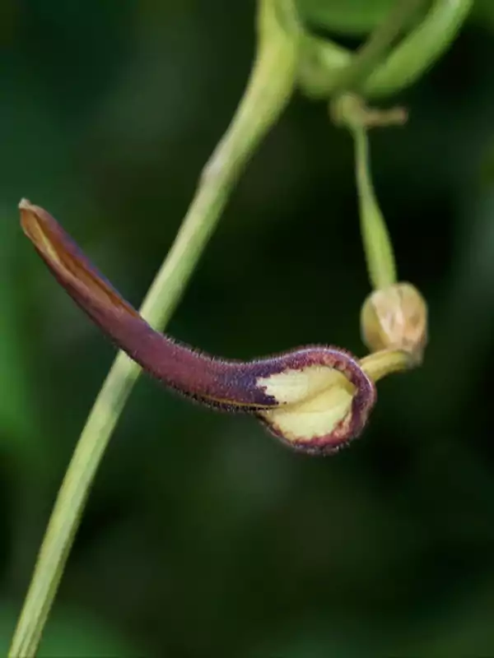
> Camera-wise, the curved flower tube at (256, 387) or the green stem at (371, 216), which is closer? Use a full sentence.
Between the green stem at (371, 216) and the curved flower tube at (256, 387), the nearer to the camera turns out to be the curved flower tube.
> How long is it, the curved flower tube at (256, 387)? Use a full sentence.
Along its longest axis, the curved flower tube at (256, 387) measures 26mm.
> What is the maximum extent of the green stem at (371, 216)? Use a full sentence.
The object referred to as the green stem at (371, 216) is roughly 13mm long.
